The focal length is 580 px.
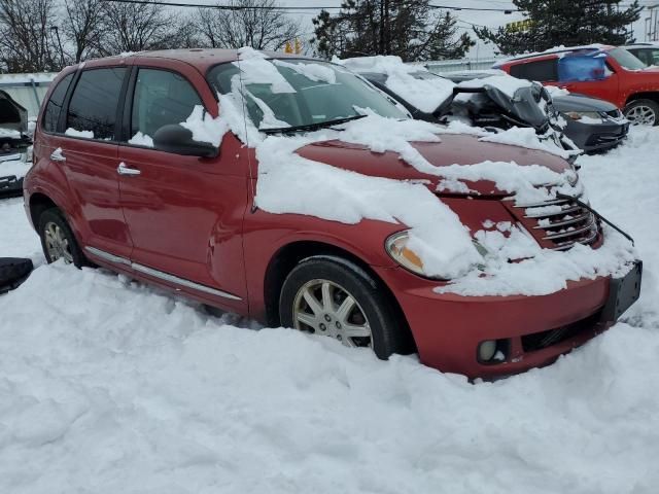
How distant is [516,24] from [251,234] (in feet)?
105

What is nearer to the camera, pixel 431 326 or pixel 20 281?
pixel 431 326

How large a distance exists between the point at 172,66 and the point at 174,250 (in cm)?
114

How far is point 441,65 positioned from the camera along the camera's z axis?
22.8m

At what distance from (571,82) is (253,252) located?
10020 millimetres

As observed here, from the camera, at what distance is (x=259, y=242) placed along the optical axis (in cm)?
294

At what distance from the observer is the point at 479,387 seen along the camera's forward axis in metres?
2.46

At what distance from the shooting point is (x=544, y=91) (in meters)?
8.34

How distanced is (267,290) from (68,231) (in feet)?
7.35

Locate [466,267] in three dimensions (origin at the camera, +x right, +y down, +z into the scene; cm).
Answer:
(58, 9, 245)

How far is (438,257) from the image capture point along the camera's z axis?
2.43 meters

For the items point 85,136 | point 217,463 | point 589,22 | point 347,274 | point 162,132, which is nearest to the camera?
point 217,463

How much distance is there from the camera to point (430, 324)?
2451mm

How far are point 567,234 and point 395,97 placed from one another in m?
4.11

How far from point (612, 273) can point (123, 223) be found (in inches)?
115

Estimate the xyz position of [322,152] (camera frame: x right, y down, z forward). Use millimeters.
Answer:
(-35, -487, 2994)

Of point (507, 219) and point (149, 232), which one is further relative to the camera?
point (149, 232)

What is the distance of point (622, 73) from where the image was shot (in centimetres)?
1055

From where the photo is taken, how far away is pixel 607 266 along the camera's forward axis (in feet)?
8.87

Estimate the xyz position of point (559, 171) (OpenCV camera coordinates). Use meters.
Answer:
(1.16, -0.38, 2.93)

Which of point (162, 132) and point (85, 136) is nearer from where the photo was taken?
point (162, 132)

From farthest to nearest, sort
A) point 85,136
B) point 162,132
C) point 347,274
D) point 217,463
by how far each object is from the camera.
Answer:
point 85,136, point 162,132, point 347,274, point 217,463

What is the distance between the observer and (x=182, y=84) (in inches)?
136
